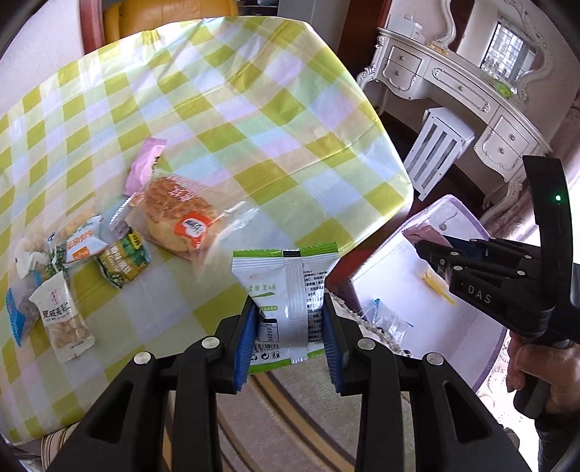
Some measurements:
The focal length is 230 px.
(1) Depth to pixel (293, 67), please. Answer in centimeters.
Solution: It's 30.5 centimeters away.
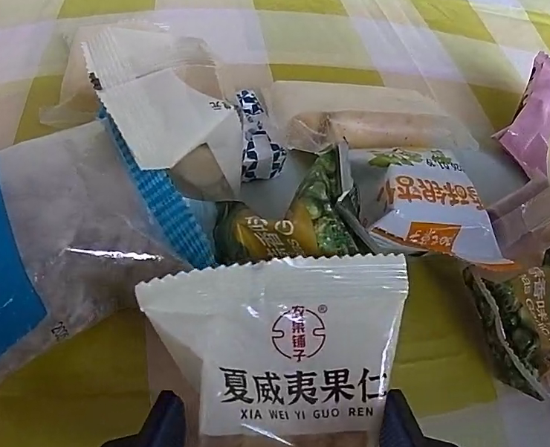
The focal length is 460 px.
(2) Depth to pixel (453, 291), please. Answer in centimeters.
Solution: It's 15.6 centimeters away.
